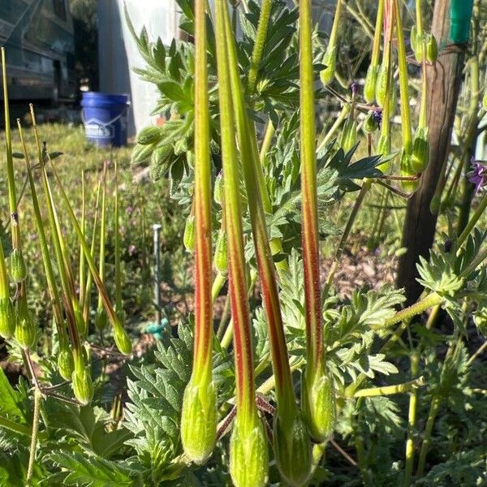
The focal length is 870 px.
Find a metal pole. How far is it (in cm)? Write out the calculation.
Location: (157, 272)
Opposite edges: (156, 223), (157, 324)
Size in the image = √((157 - 156)² + (324 - 223)²) = 101 px
True size ≈ 20.5 cm
Distance from the camera = focal length × true size / size in the image = 870 × 20.5 / 101 = 176.6 cm
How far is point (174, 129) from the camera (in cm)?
89.1
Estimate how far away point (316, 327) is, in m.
0.725
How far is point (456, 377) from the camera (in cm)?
128.4
